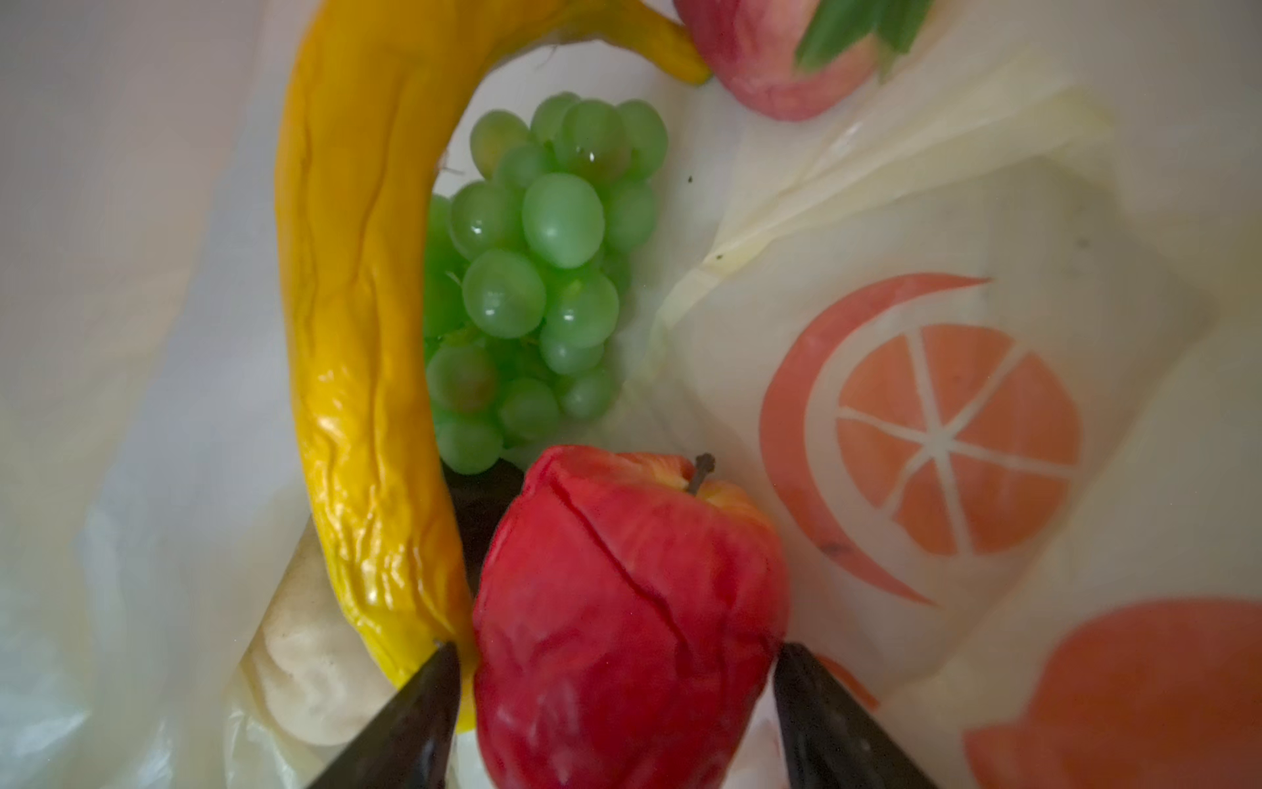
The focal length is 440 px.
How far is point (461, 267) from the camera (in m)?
0.11
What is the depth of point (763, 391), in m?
0.12
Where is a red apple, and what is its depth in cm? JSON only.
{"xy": [633, 606], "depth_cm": 7.4}
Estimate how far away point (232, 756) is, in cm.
14.8
